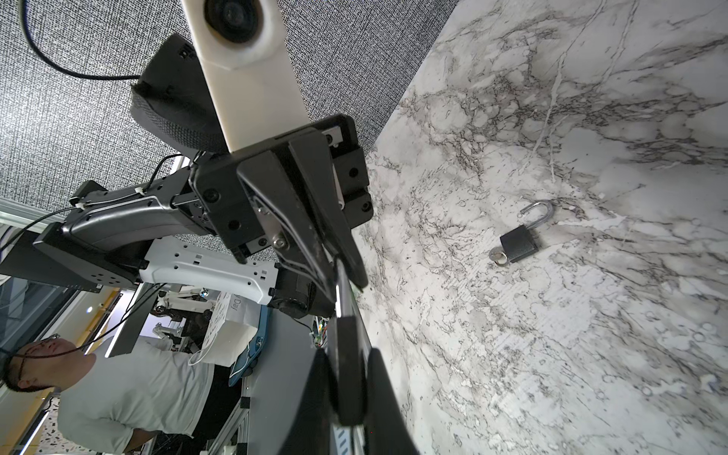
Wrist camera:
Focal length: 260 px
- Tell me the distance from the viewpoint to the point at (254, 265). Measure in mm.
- 439 mm.
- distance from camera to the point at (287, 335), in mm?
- 683 mm.
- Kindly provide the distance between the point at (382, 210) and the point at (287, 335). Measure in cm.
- 42.0 cm.
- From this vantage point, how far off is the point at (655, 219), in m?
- 0.204 m.
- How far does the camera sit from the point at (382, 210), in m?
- 0.528 m.
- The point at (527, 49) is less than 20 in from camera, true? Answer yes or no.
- Yes.
